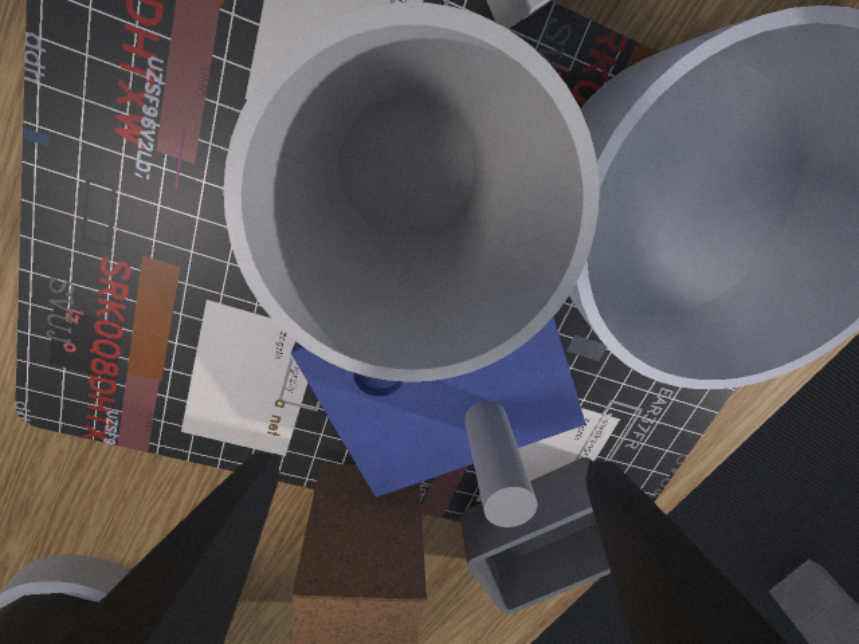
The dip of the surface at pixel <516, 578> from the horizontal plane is 90°.
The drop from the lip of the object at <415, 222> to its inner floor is 0.104 metres.
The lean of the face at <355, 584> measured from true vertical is 0°.
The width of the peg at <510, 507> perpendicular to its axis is 0.020 metres.
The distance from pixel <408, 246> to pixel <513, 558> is 0.224 metres.
